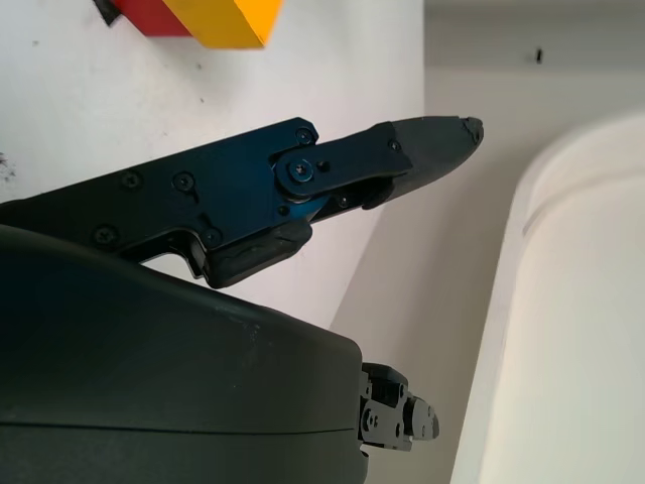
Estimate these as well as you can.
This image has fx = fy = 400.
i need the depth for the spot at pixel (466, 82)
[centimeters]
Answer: Approximately 148.3 cm.
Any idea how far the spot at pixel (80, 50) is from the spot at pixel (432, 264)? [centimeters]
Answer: Around 95.5 cm.
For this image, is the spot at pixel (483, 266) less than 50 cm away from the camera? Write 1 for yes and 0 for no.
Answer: 0
